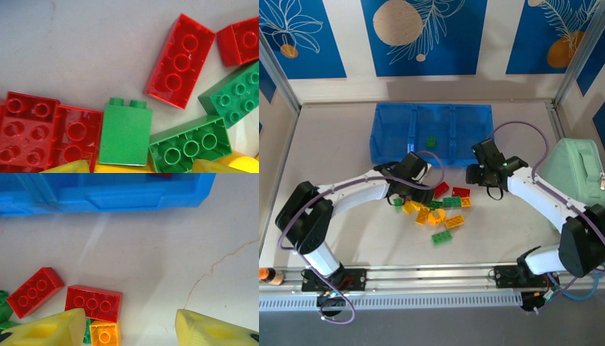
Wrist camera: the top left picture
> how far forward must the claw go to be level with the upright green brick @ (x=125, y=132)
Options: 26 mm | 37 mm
26 mm
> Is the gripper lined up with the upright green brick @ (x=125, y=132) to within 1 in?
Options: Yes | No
Yes
